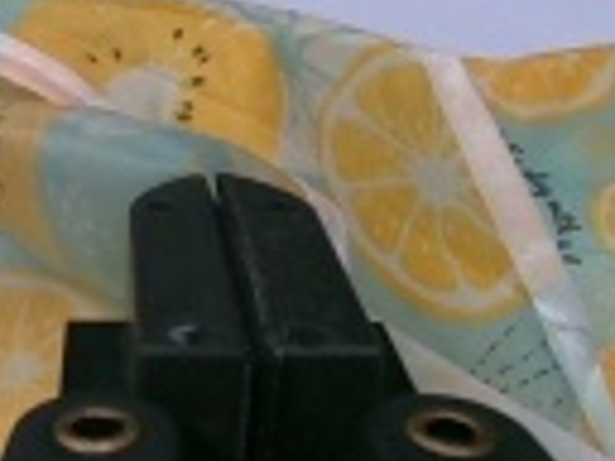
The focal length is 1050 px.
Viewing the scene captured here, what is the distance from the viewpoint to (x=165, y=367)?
0.08 m

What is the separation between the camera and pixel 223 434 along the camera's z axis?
3.15 inches

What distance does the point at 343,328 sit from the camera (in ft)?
0.27

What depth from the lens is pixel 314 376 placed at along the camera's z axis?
79 mm

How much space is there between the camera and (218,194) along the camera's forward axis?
0.12 meters

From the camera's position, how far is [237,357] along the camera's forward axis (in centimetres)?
7.9

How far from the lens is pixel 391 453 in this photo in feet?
0.23

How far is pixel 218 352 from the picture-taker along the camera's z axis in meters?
0.08
